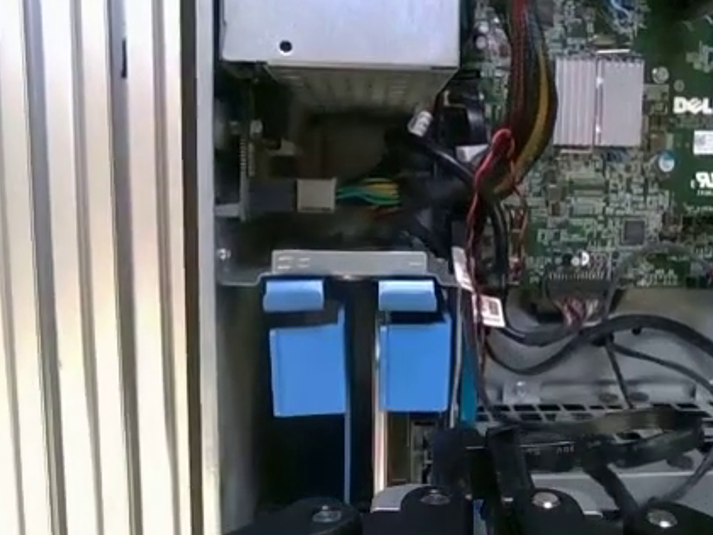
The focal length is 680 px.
What's the camera depth reading for the surface at [601, 272]? 13.1 in
Work out how far the surface at [683, 184] is from the camera's viewpoint. 12.8 in
How far does the motherboard at pixel [691, 140] lie from the point of view of this shot? 12.7 in
Can you tell how much farther the camera is from the surface at [112, 364] than from the surface at [255, 170]? 5.6 in
How long would a straight line from the surface at [112, 364] to the motherboard at pixel [691, 140] be? 12.3 in
Find the depth of the surface at [620, 119]. 12.3 in
